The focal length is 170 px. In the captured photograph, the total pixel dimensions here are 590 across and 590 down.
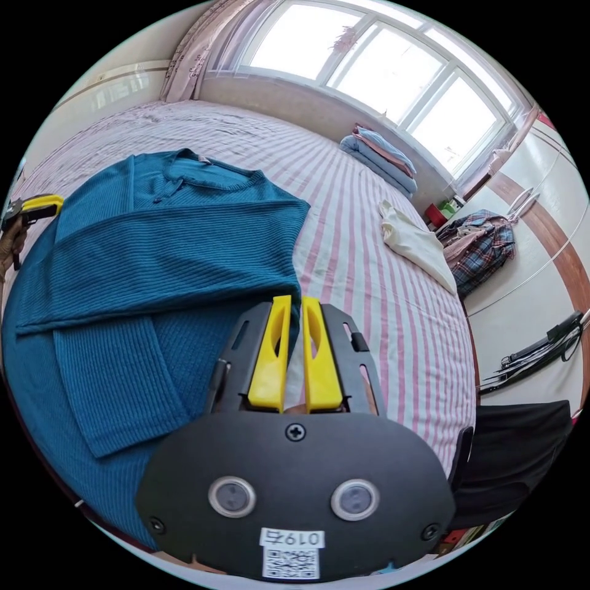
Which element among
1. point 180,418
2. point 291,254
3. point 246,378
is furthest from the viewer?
point 291,254

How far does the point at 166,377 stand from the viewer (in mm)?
143

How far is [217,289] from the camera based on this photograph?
19.6cm

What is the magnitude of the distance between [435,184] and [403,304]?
2213 mm

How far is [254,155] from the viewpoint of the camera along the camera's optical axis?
464mm

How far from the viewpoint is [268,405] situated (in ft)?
0.20

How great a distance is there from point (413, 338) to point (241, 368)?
365mm

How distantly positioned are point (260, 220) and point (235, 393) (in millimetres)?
314

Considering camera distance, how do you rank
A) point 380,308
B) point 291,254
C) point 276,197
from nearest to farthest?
point 291,254 → point 380,308 → point 276,197

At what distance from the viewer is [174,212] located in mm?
237

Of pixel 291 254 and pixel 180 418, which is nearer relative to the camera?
pixel 180 418

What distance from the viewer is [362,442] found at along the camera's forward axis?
41 millimetres

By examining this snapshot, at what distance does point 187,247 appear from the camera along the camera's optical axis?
0.23 meters

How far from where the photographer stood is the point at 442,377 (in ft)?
0.97

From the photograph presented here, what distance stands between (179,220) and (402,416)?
50.1 centimetres

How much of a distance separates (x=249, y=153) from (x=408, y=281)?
25.96 inches

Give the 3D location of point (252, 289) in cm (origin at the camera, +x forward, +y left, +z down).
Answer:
(21.1, 5.7, -1.4)

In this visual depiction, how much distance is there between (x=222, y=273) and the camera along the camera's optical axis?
21.8cm

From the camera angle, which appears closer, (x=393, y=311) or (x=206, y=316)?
(x=206, y=316)

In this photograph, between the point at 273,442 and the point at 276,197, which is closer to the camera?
the point at 273,442

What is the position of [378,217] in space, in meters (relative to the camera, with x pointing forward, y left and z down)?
(0.554, -0.295, -0.303)

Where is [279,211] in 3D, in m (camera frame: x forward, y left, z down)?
(0.327, 0.038, -0.182)

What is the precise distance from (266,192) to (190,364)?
371mm
